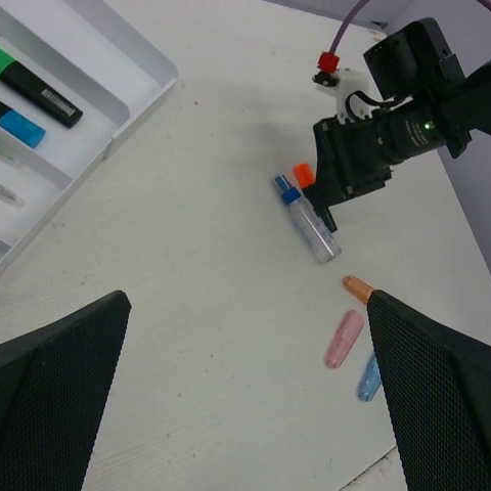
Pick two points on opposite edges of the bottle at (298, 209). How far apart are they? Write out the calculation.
True size ≈ 12.8 cm
Endpoints: (277, 177), (332, 259)
Size in the image = √((332 − 277)² + (259 − 177)²) = 99 px
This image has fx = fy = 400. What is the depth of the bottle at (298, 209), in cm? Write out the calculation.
Depth = focal length × true size / size in the image = 400 × 12.8 / 99 = 51.7 cm
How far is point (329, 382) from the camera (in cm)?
48.1
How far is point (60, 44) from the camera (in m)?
0.427
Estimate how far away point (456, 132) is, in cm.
36.7
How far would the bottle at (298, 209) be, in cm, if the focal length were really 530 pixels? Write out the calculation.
Depth = focal length × true size / size in the image = 530 × 12.8 / 99 = 68.5 cm
